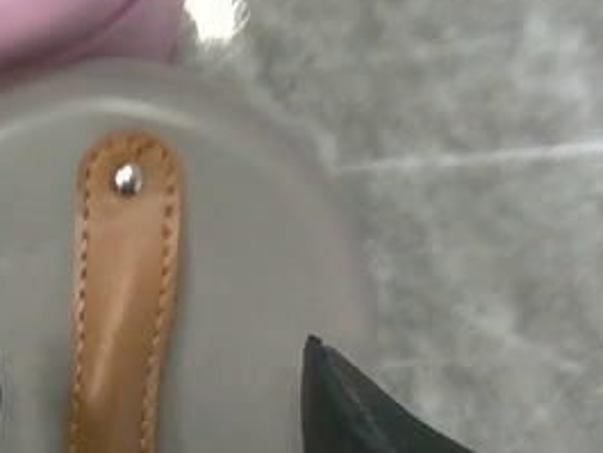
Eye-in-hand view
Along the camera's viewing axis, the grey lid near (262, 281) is 16.9 cm out.
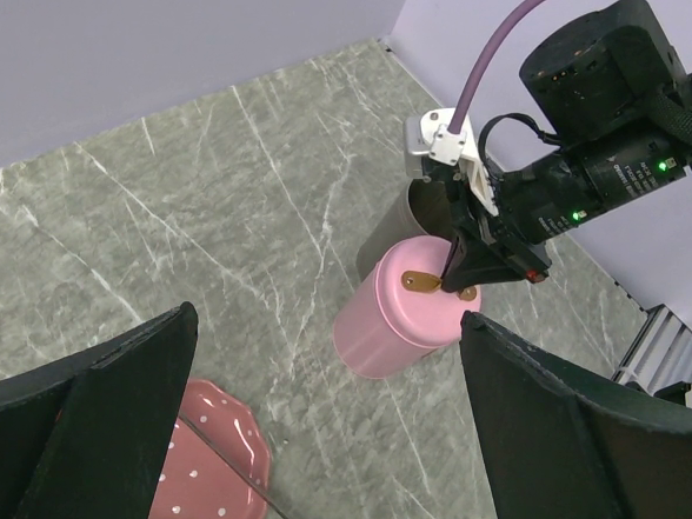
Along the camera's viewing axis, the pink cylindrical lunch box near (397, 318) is 42.5 cm out.
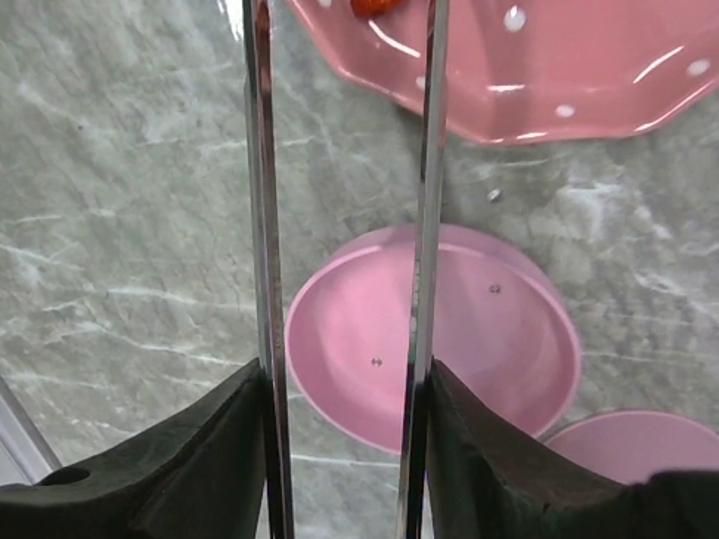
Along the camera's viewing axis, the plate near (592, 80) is 19.3 cm out.
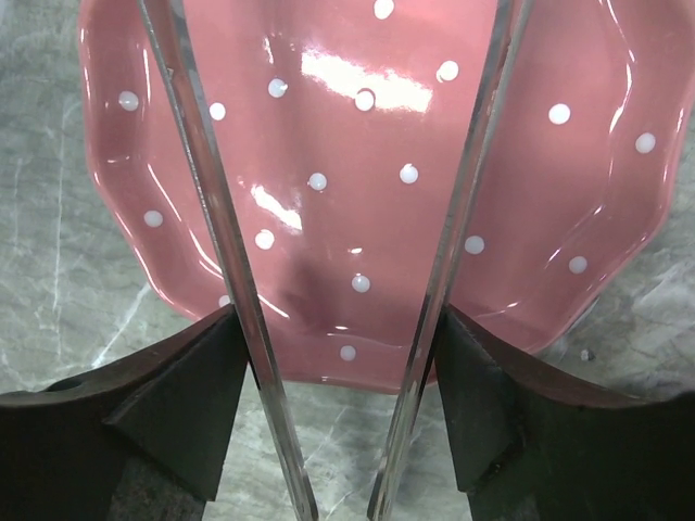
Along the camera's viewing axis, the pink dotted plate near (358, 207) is 15.5 cm out.
